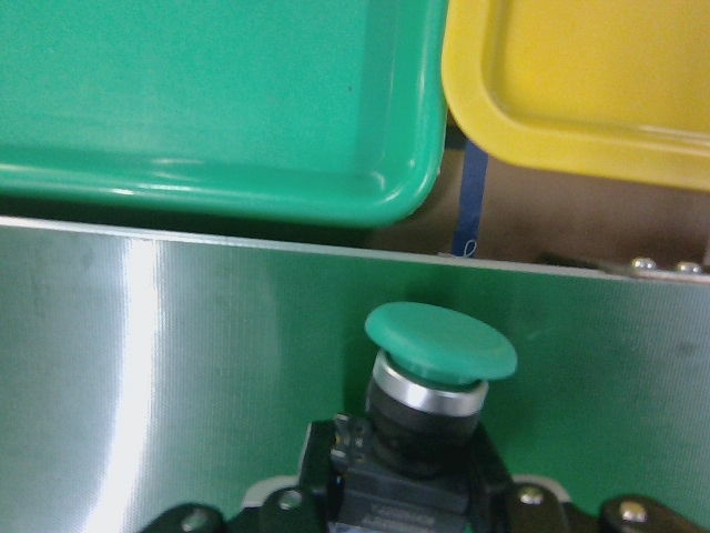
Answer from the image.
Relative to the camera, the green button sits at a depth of 12.9 centimeters.
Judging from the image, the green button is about 4.0 centimeters long.
